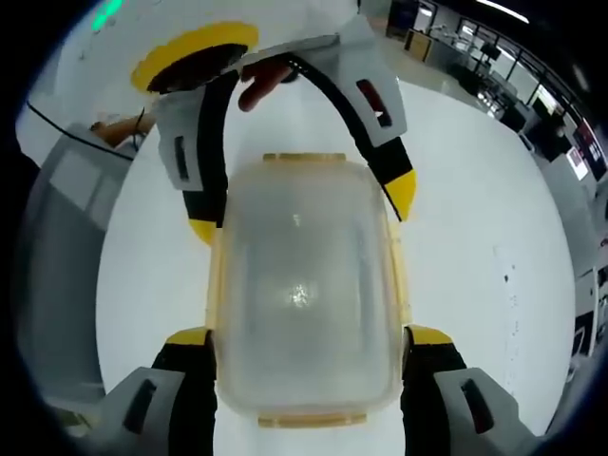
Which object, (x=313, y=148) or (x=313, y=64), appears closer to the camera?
(x=313, y=64)

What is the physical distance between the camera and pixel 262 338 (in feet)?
0.465

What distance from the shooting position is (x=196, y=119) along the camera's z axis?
7.1 cm

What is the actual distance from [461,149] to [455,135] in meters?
0.046

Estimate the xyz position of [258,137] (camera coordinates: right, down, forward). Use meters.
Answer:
(-0.068, -0.136, 0.252)

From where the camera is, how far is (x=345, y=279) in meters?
0.160

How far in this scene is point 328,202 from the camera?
0.185 metres

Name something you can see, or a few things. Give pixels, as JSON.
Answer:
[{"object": "chair", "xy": [57, 237]}]

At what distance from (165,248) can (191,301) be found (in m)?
0.071

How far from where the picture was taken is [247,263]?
16.4 cm

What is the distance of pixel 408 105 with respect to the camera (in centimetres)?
31.4

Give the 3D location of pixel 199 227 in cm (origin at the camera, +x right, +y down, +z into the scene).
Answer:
(-7.4, -0.5, 12.5)

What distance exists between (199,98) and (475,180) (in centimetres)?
37.9

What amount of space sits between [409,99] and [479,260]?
362 mm

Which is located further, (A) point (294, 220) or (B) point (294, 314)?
(A) point (294, 220)

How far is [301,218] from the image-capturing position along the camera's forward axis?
180 millimetres

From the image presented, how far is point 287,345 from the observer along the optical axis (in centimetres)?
14.0

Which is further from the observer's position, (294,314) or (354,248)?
(354,248)
